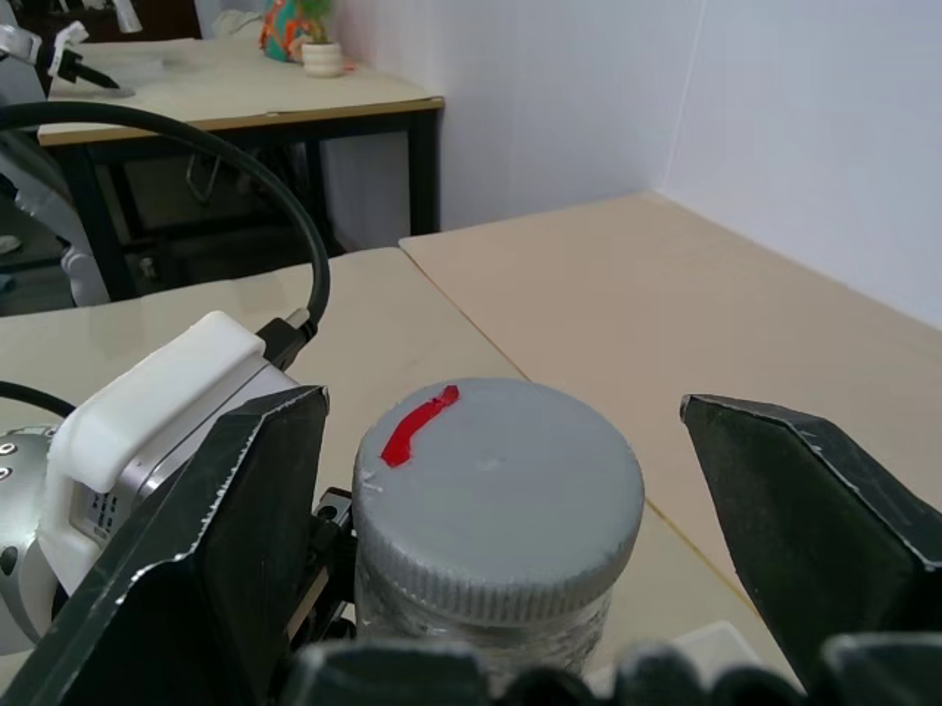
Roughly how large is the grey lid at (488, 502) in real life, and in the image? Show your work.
True size ≈ 4.1 cm
Edges: (353, 502), (642, 502)
Apparent size = 642 - 353 = 289 px
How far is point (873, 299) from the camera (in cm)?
59.8
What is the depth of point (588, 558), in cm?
7.3
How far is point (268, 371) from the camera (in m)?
0.127
